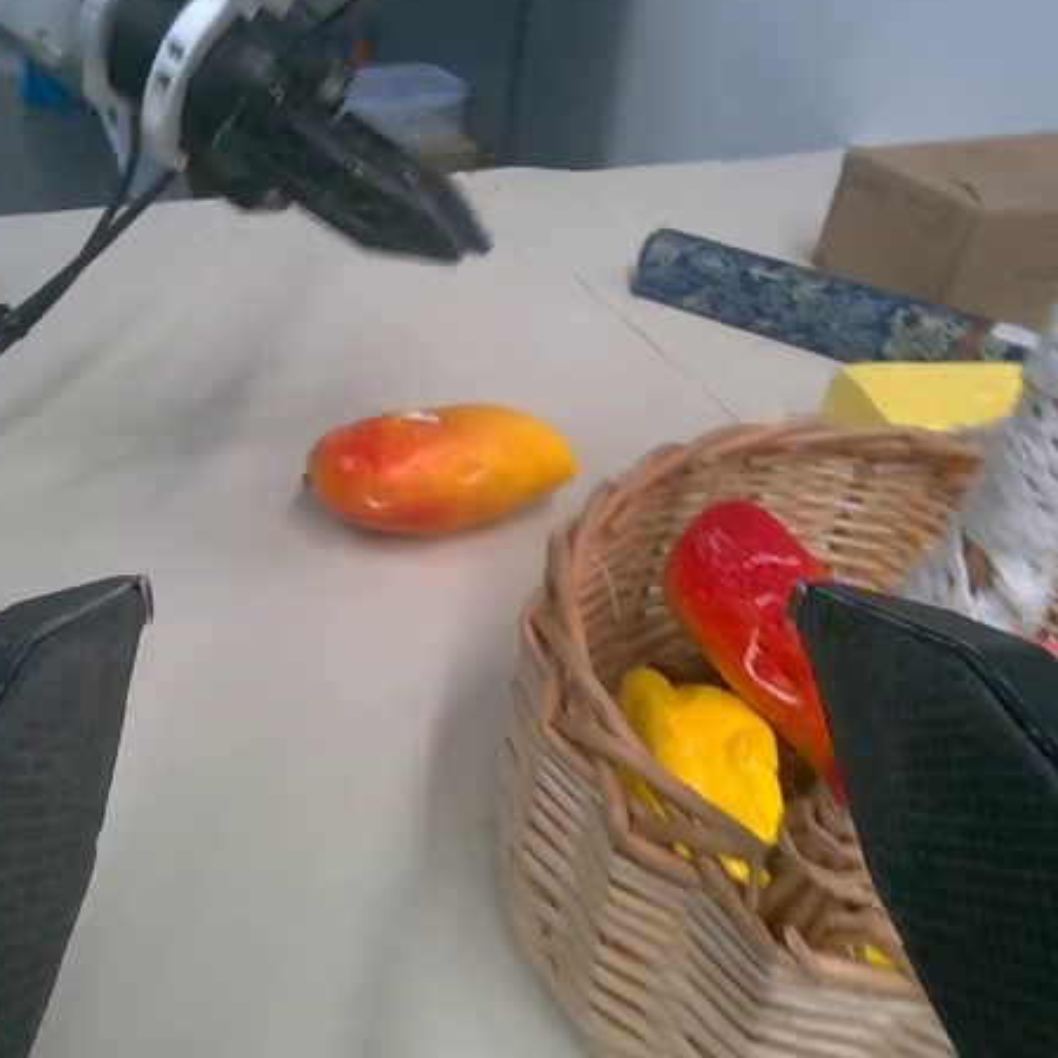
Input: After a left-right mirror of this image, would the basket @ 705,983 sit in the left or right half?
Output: Left.
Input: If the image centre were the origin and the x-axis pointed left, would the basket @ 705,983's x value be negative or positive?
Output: Negative.
